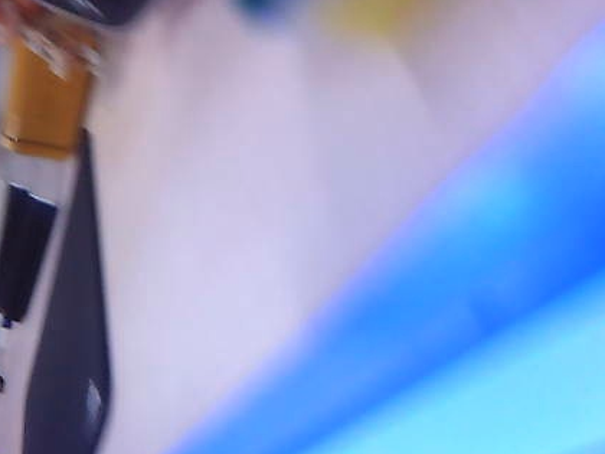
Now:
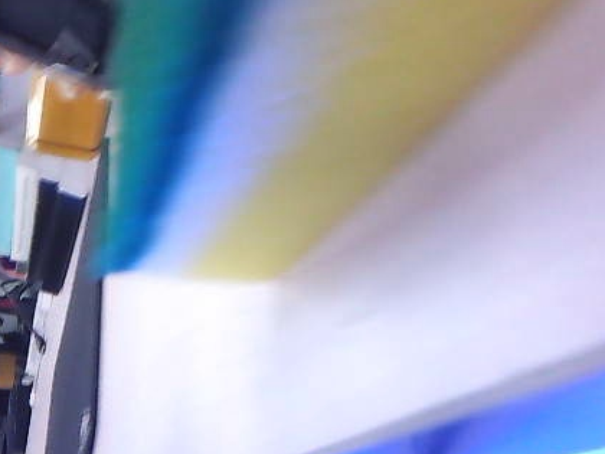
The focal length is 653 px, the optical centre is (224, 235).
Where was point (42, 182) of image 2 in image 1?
[11, 189]
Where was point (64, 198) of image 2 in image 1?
[36, 203]
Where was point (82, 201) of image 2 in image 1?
[54, 209]
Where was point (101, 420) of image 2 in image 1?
[117, 374]
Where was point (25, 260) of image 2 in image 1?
out of view
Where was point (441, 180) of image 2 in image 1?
out of view
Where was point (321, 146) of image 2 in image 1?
out of view
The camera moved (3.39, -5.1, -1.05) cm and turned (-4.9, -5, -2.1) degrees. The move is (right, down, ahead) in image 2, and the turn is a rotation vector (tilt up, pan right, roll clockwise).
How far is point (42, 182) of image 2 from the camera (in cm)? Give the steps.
Same point in image 1: (11, 189)
Lens distortion: small
Without the rotation = (11, 189) rotated by (4.9, 5, 2.1) degrees = (73, 128)
Shift in y = 128 − 182 = -54 px
Pixels from centre = 128 − 235 = -107 px
Depth = (focal length × move down − pixels from centre × move ahead) / shift = (653 × (-5.1) − (-107) × (-1.05)) / (-54) = (-3330.3 − 112.35) / (-54) = -3442.65 / (-54) = 63.8 cm
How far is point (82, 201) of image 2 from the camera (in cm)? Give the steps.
Same point in image 1: (54, 209)
Lens distortion: small
Without the rotation = (54, 209) rotated by (4.9, 5, 2.1) degrees = (115, 149)
Shift in y = 149 − 201 = -52 px
Pixels from centre = 149 − 235 = -86 px
Depth = (focal length × move down − pixels from centre × move ahead) / shift = (653 × (-5.1) − (-86) × (-1.05)) / (-52) = (-3330.3 − 90.3) / (-52) = -3420.6 / (-52) = 65.8 cm
